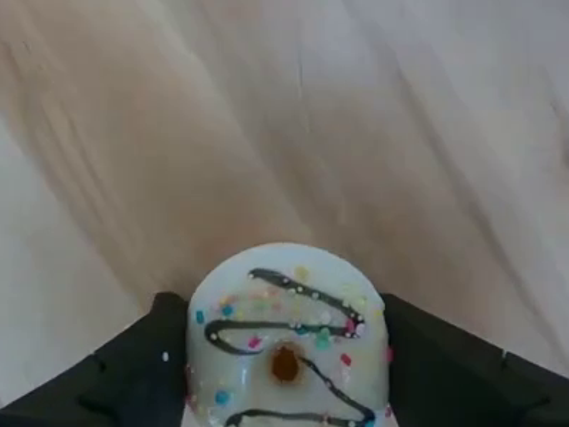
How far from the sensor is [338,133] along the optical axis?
92mm

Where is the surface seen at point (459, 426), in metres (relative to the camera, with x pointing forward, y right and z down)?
(0.073, 0.027, 0.033)

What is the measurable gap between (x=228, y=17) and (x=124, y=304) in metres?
0.060

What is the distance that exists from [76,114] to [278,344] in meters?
0.058

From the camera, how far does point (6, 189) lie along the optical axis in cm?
8.7

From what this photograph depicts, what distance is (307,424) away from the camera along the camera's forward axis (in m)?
0.084

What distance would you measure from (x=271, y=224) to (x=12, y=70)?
0.058 meters

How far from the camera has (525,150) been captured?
0.313 ft

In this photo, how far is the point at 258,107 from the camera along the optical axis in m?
0.090

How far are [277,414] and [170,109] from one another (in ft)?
0.199

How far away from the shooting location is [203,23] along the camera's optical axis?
0.284 feet

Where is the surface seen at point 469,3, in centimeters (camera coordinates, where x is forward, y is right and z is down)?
(9.1, 3.4, -3.8)

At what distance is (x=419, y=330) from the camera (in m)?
0.085

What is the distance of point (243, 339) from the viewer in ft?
0.270

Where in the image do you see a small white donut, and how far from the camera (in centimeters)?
(288, 362), 8.4 centimeters
